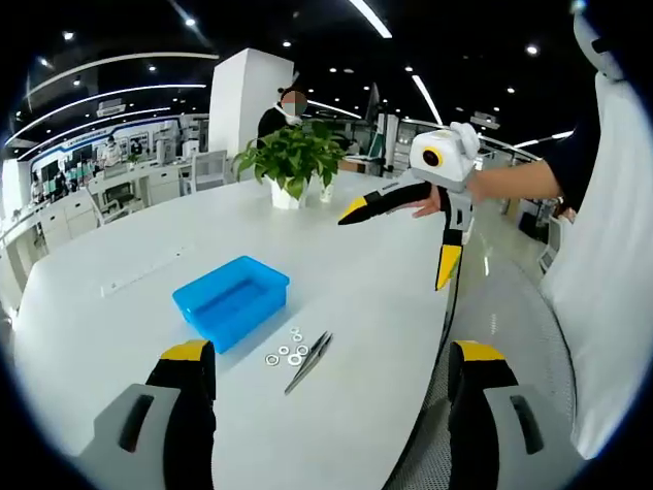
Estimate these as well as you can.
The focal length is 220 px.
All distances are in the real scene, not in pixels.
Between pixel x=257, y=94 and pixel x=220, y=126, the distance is 31.1 inches.
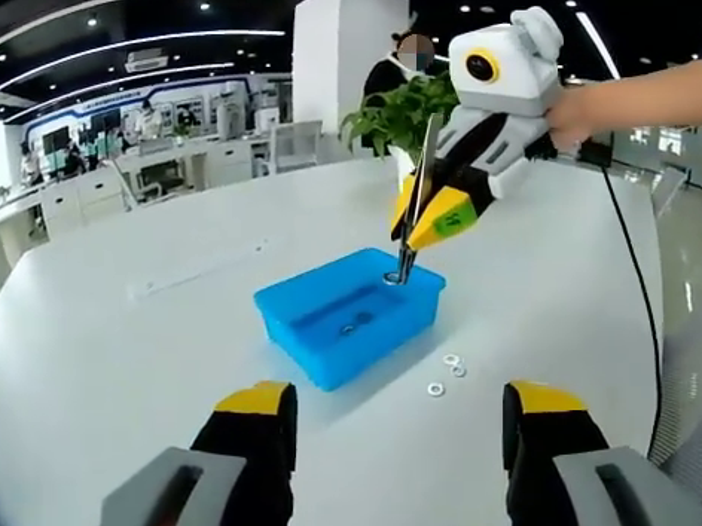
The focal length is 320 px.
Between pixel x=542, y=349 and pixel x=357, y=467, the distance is 8.5 inches.
